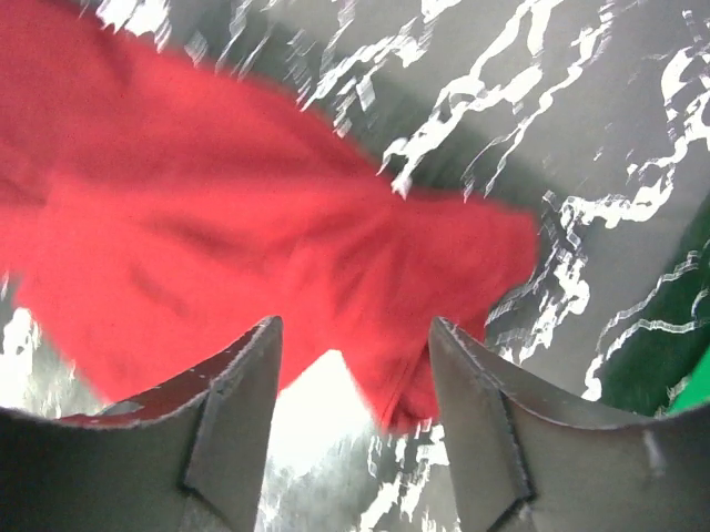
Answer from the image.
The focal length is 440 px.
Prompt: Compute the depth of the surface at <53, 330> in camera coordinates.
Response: around 314 mm

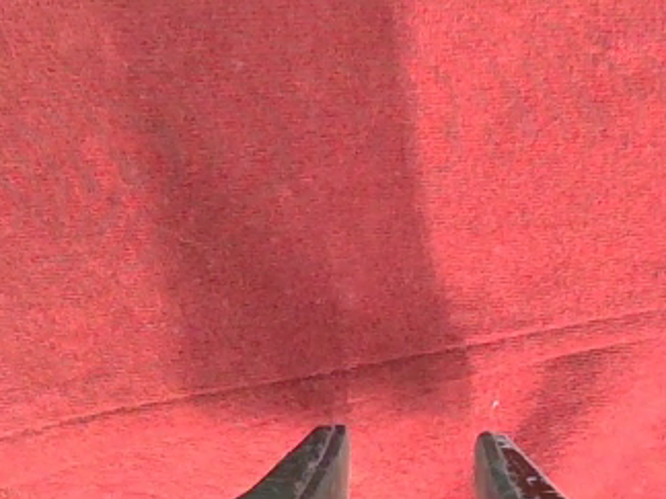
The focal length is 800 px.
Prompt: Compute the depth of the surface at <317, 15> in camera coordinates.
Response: around 119 mm

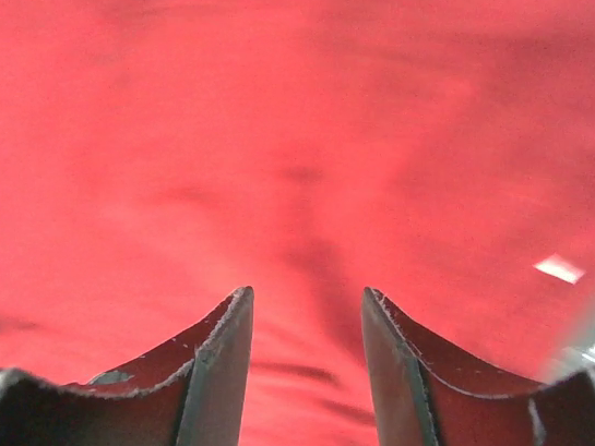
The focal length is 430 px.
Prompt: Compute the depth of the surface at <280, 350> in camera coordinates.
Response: around 236 mm

